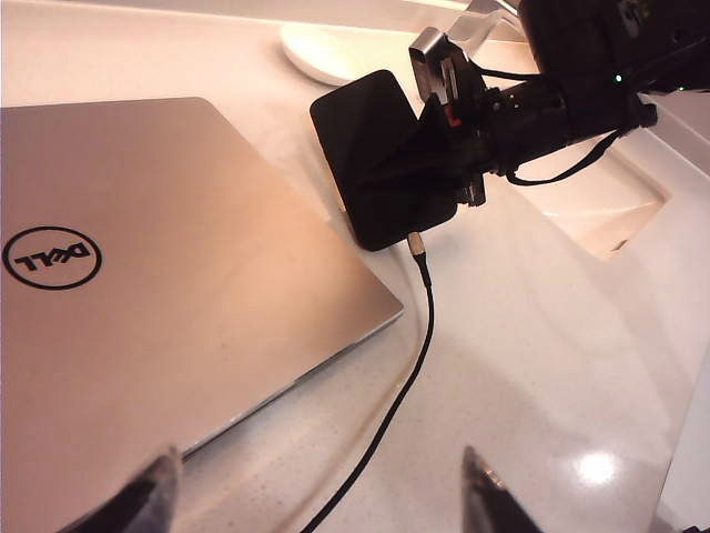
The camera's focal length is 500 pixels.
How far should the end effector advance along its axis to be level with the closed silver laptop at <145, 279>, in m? That'd be 0.154 m.
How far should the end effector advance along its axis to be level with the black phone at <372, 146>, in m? That'd be 0.323 m.
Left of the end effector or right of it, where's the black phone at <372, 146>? That's right.
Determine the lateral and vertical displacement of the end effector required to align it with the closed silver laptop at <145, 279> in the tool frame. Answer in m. You'd move 0.102 m to the left and 0.049 m down.
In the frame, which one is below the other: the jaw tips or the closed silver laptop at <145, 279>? The jaw tips appear below the closed silver laptop at <145, 279> in the frame.
